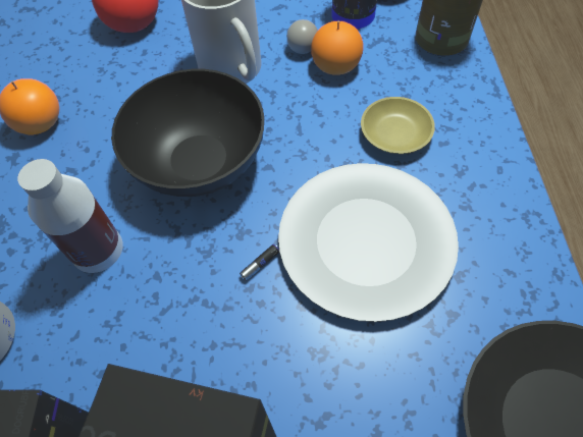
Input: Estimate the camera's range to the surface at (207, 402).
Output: 28.0 cm
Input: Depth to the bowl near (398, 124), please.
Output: 57.9 cm
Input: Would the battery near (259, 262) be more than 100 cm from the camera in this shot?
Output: No
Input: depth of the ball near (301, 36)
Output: 61.4 cm
